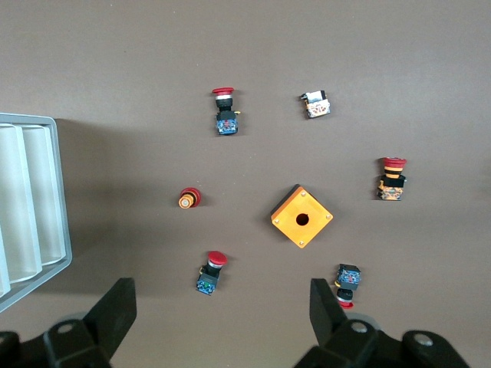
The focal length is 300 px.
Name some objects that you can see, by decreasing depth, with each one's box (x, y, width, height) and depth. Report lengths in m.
1. blue toy figure: [196, 251, 31, 44], 0.561 m
2. red cylindrical object: [180, 187, 21, 21], 0.548 m
3. yellow block: [271, 186, 62, 62], 0.509 m
4. blue toy figure: [213, 87, 27, 48], 0.506 m
5. gray plastic tray: [0, 113, 72, 199], 0.497 m

